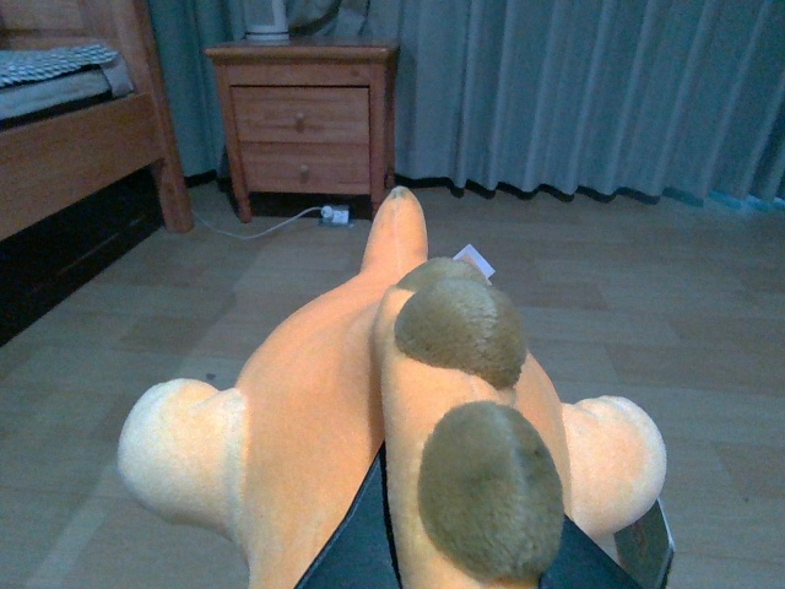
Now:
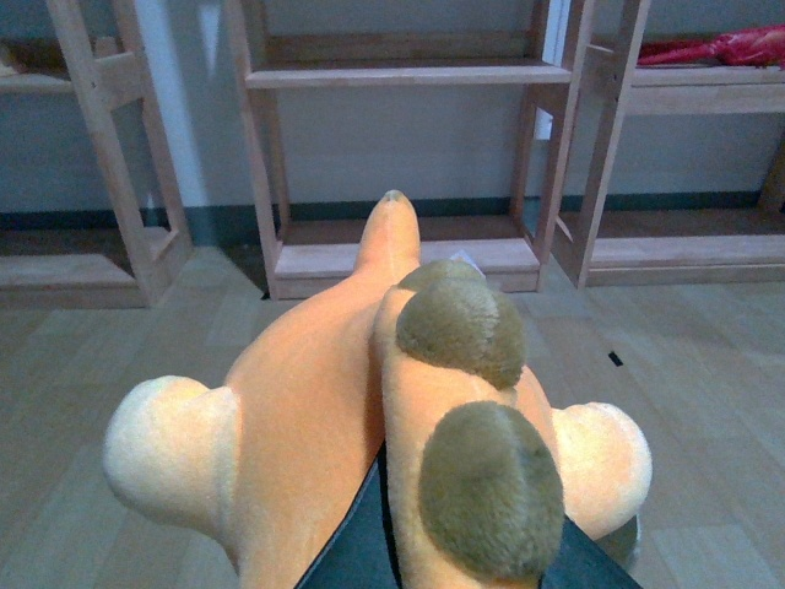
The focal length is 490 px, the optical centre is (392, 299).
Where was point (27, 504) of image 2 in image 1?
[29, 505]
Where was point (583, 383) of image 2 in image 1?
[583, 384]
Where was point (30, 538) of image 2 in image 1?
[31, 538]
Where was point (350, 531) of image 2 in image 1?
on the gripper
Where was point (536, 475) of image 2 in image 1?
on the gripper
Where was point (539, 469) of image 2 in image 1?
on the gripper
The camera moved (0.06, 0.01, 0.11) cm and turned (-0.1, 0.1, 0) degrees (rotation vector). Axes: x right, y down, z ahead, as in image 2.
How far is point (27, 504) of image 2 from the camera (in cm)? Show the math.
In image 1: (29, 505)
Lens distortion: small
Without the rotation = (29, 505) rotated by (0.1, -0.1, 0) degrees = (28, 504)
Disparity in x = 28 - 27 = 1 px, too small to triangulate
Depth ≈ 68.1 cm
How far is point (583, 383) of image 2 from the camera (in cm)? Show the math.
In image 1: (583, 384)
Lens distortion: small
Without the rotation = (583, 384) rotated by (0.1, -0.1, 0) degrees = (582, 383)
Disparity in x = 582 - 583 = -1 px, too small to triangulate
Depth ≈ 88.2 cm
